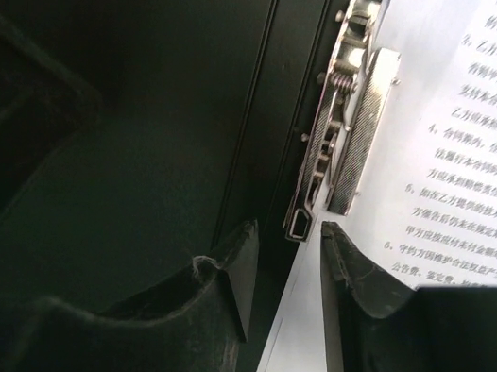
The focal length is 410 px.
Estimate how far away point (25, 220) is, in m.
0.177
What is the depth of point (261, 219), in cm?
17.8
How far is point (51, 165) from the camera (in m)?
0.171
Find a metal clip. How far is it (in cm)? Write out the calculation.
Position in the image: (350, 51)
Endpoints: (315, 116), (347, 124)
Apparent size = sqrt((347 - 315)^2 + (124 - 116)^2) = 33 px
Physical size ≈ 1.3 cm
Distance from the camera = focal length * physical size / apparent size = 410 * 1.3 / 33 = 16.2 cm
